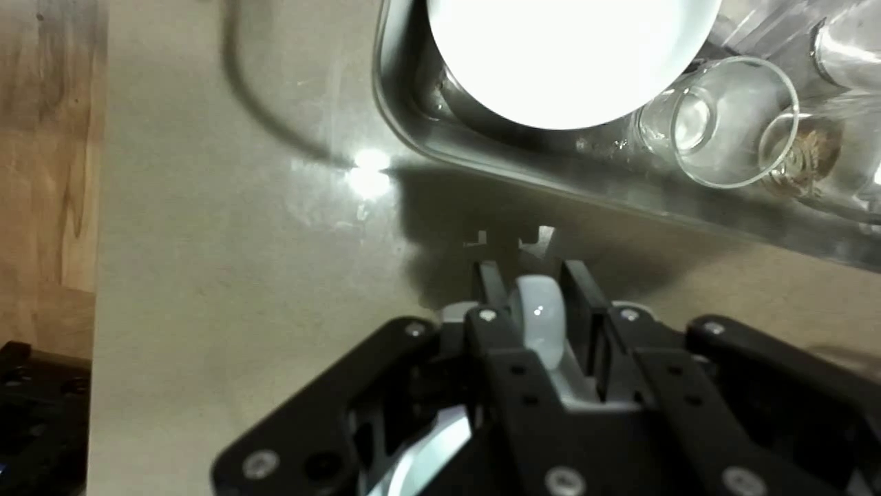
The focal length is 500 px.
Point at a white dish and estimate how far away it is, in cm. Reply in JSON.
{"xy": [564, 63], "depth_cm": 29.0}
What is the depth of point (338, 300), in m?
0.216
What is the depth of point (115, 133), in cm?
19.4
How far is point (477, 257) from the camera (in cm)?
20.9
